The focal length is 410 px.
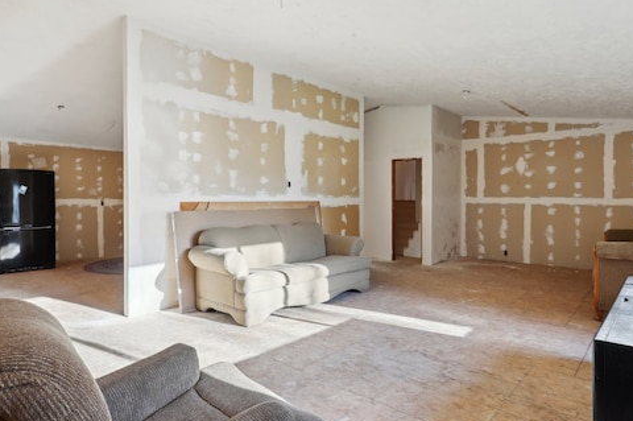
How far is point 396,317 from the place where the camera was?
4.16m

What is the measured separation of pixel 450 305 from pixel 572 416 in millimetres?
2313

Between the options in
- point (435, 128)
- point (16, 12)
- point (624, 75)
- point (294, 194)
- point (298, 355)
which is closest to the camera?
point (298, 355)

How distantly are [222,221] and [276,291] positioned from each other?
1.20m

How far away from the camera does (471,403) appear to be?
243 centimetres

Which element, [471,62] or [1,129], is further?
[1,129]

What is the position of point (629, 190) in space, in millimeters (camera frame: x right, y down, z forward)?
(5091, -326, 6696)

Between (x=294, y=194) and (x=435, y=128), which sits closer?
(x=294, y=194)

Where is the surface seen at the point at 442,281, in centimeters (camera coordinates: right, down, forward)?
(180, 101, 588)

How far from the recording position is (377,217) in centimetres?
792

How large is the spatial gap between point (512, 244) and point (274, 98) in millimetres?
5202

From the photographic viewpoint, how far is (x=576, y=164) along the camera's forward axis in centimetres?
710

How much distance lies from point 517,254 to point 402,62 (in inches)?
180

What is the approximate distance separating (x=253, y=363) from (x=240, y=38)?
11.0 ft

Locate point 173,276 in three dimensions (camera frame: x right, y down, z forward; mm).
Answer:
(-1580, 726, 4523)

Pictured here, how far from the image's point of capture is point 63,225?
767cm

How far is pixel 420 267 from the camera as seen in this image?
705 cm

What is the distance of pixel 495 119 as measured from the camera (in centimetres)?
783

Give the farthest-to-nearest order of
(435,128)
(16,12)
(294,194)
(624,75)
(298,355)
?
1. (435,128)
2. (294,194)
3. (624,75)
4. (16,12)
5. (298,355)

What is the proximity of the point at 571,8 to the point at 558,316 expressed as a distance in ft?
9.45

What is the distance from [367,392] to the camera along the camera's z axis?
256cm

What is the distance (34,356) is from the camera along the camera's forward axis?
78 cm

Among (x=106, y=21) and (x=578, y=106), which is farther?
(x=578, y=106)
